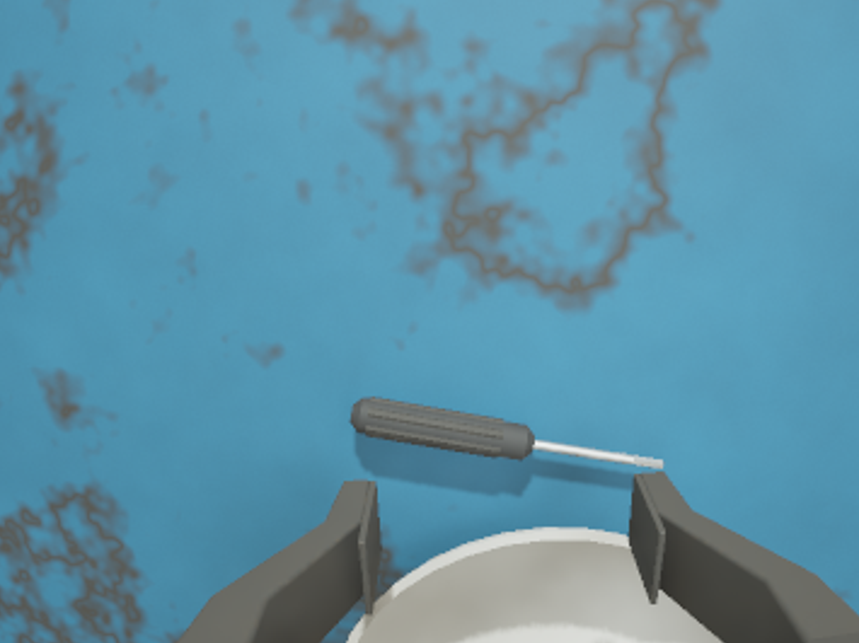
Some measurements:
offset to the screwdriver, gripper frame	left 9mm, up 1mm, forward 42mm
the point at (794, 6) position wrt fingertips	right 86mm, up 128mm, forward 55mm
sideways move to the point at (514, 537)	right 4mm
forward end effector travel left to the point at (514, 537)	20mm
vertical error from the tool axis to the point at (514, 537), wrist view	down 20mm
